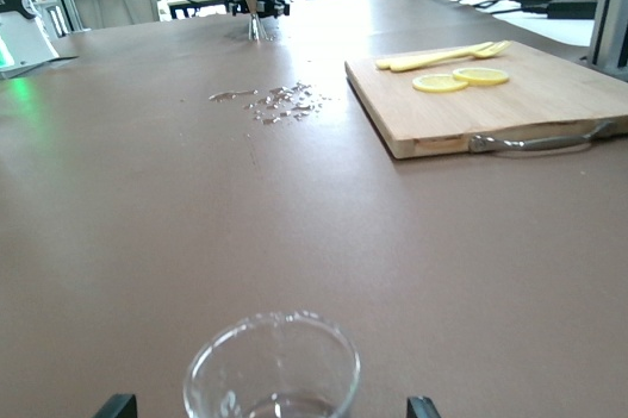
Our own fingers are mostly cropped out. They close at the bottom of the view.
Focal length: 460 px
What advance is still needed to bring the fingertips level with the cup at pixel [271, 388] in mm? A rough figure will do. About 29 millimeters.
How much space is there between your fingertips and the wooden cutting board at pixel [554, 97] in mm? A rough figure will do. About 398 millimeters.
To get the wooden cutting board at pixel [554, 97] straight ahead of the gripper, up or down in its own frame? Up.
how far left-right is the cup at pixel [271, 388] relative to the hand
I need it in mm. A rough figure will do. Left 4 millimeters.
